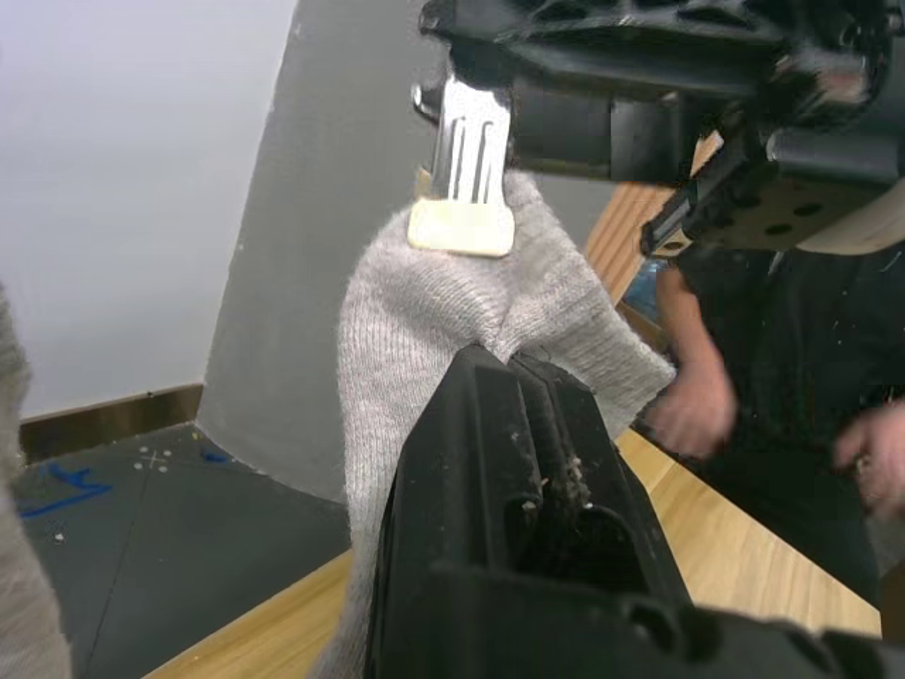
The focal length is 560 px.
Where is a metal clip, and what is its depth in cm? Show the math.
Pixel: (465, 159)
Endpoints: (458, 252), (480, 89)
Apparent size = √((480 − 458)² + (252 − 89)²) = 164 px
Physical size ≈ 3.1 cm
Distance from the camera = focal length × physical size / apparent size = 560 × 3.1 / 164 = 10.6 cm
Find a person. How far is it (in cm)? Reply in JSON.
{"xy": [764, 355], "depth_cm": 84.5}
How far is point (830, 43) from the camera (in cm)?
8.4
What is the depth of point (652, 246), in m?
0.15
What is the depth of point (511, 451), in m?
0.06
